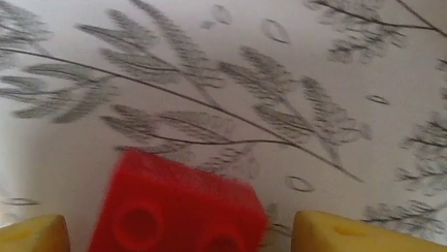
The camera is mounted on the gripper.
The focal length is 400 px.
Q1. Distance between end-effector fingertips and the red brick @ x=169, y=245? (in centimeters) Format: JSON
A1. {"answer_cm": 1.9}

